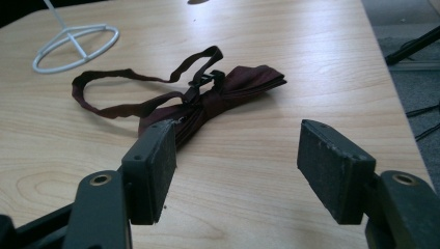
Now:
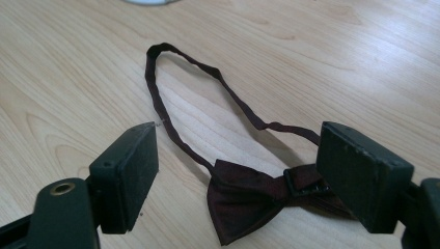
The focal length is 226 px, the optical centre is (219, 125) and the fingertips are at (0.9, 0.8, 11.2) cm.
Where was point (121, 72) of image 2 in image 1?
[55, 107]
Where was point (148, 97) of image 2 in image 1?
[80, 110]
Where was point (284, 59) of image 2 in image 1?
[183, 51]
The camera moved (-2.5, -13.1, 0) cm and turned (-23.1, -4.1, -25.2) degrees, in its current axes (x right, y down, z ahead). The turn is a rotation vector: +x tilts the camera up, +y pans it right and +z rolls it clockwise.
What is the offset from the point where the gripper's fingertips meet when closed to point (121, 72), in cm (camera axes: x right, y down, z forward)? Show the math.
Match in image 1: (55, 107)
Lens distortion: small
With the camera's turn undone = (55, 107) rotated by (23.1, 4.1, 25.2) degrees = (97, -67)
Shift in y = -67 - 72 = -139 px
Pixels from centre = -67 - 125 = -192 px
Depth = (focal length × move down - pixels from centre × move ahead) / shift = (226 × (-13.1) - (-192) × 0) / (-139) = (-2960.6 - 0) / (-139) = -2960.6 / (-139) = 21.3 cm
Right of the camera = (x - centre x) × depth / focal length = (121 - 219) × 21.3 / 226 = -9.2 cm
Down from the camera = (y - centre y) × depth / focal length = (72 - 125) × 21.3 / 226 = -5.0 cm
From the fingertips = (right, down, depth) - fingertips = (-9.2, -5.0, 21.3) - (0.9, 0.8, 11.2) = (-10.1, -5.8, 10.1) cm
Between the fingers? no
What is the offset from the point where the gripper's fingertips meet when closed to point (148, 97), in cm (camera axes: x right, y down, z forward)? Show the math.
Match in image 1: (80, 110)
Lens distortion: small
With the camera's turn undone = (80, 110) rotated by (23.1, 4.1, 25.2) degrees = (123, -50)
Shift in y = -50 - 97 = -147 px
Pixels from centre = -50 - 125 = -175 px
Depth = (focal length × move down - pixels from centre × move ahead) / shift = (226 × (-13.1) - (-175) × 0) / (-147) = (-2960.6 - 0) / (-147) = -2960.6 / (-147) = 20.1 cm
Right of the camera = (x - centre x) × depth / focal length = (148 - 219) × 20.1 / 226 = -6.3 cm
Down from the camera = (y - centre y) × depth / focal length = (97 - 125) × 20.1 / 226 = -2.5 cm
From the fingertips = (right, down, depth) - fingertips = (-6.3, -2.5, 20.1) - (0.9, 0.8, 11.2) = (-7.2, -3.3, 8.9) cm
Between the fingers? no
